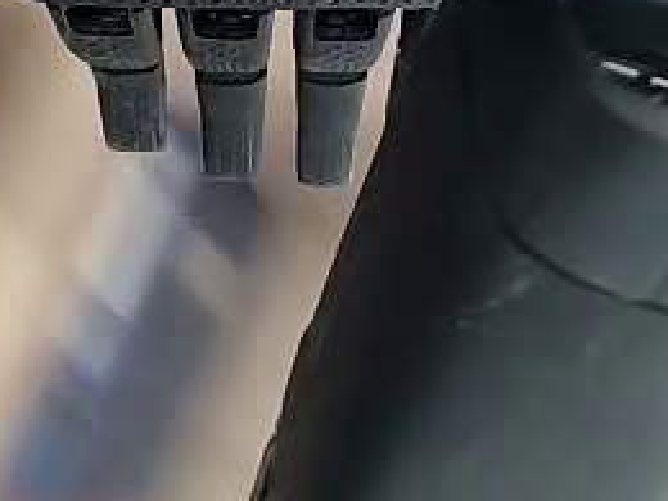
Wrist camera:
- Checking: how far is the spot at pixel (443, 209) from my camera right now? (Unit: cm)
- Looks like 6.1 centimeters.
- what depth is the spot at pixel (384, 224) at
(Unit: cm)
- Its depth is about 6.6 centimeters.
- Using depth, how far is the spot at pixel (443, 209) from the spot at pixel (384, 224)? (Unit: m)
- About 0.007 meters apart.
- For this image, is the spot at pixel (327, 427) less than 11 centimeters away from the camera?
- yes
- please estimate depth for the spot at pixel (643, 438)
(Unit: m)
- Roughly 0.065 meters from the viewpoint.
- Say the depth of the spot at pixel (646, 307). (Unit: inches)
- Maybe 2.3 inches.
